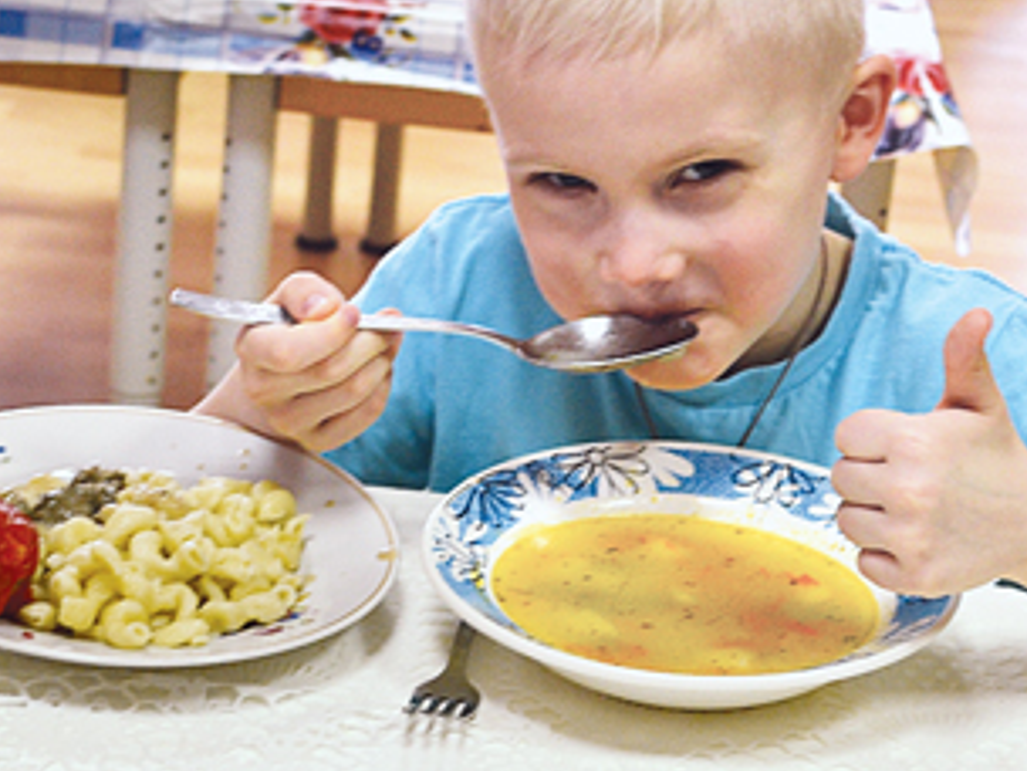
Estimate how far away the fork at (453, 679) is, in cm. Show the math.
Endpoints: (469, 625), (410, 715)
Real span: about 4.3 cm
Span in the image = sqrt((469 - 410)^2 + (715 - 625)^2) = 108 px
Focal length: about 2140 px
Depth = focal length * real span / span in the image = 2140 * 4.3 / 108 = 85.2 cm
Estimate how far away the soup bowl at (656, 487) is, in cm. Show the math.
Endpoints: (441, 594), (958, 597)
Real span: about 24.8 cm
Span in the image = sqrt((958 - 441)^2 + (597 - 594)^2) = 517 px
Depth = focal length * real span / span in the image = 2140 * 24.8 / 517 = 102.7 cm
